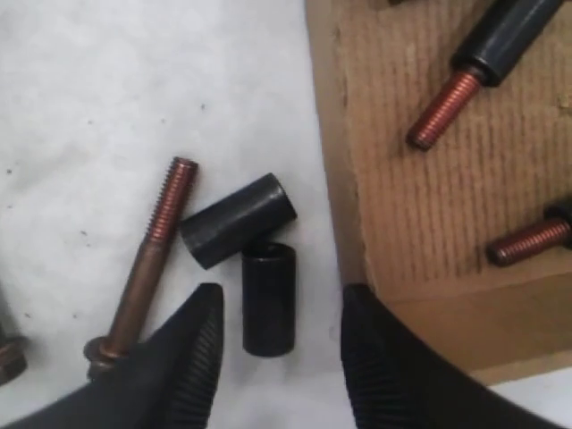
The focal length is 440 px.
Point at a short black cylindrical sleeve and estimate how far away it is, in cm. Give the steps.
Pixel: (269, 299)
Edges: (269, 241), (269, 357)
Span in the image = 357 - 241 = 116 px
True span ~ 3.8 cm
Depth = focal length * true span / span in the image = 440 * 3.8 / 116 = 14.4 cm
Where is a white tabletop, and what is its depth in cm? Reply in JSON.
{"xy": [90, 89], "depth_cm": 13.7}
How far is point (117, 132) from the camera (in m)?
0.141
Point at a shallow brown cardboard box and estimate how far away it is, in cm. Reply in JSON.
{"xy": [326, 134], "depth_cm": 14.2}
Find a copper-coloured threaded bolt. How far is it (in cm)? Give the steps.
Pixel: (147, 259)
Edges: (98, 372), (196, 162)
Span in the image = sqrt((196 - 98)**2 + (372 - 162)**2) = 232 px
True span ~ 7.1 cm
Depth = focal length * true span / span in the image = 440 * 7.1 / 232 = 13.5 cm
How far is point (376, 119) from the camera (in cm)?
15.1
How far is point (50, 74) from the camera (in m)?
0.135
